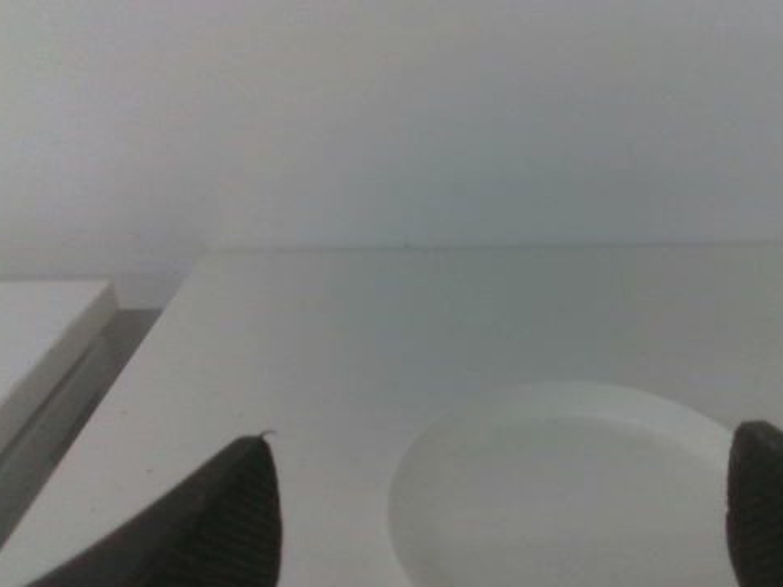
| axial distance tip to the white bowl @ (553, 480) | 8.8 inches |
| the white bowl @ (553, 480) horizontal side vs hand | Right |
